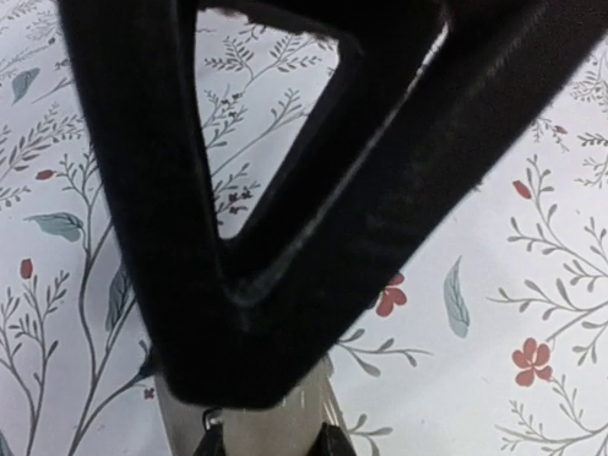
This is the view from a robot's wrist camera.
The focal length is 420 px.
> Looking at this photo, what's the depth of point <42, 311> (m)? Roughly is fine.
0.13 metres
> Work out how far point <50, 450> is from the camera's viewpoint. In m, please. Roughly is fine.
0.11 metres
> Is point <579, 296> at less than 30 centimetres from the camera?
yes
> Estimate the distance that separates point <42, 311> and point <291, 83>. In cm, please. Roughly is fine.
16 centimetres
